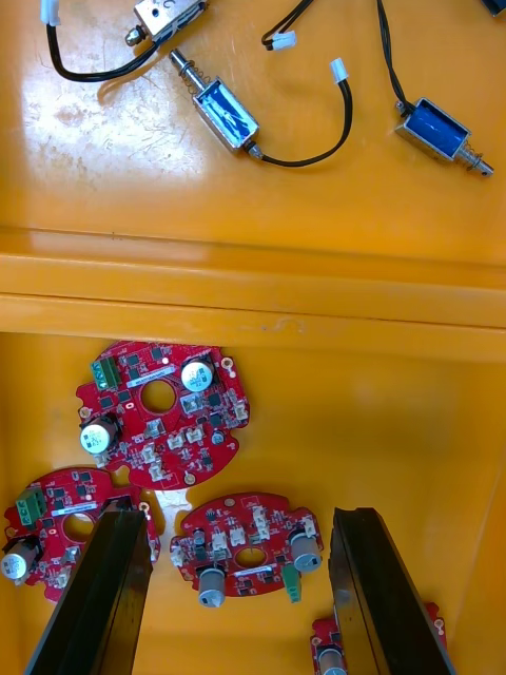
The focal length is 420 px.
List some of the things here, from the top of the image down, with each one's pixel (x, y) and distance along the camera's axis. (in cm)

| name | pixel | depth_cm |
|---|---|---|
| red circuit board | [190, 443] | 22.8 |
| red circuit board | [71, 490] | 24.7 |
| red circuit board | [220, 528] | 24.5 |
| red circuit board | [326, 632] | 27.7 |

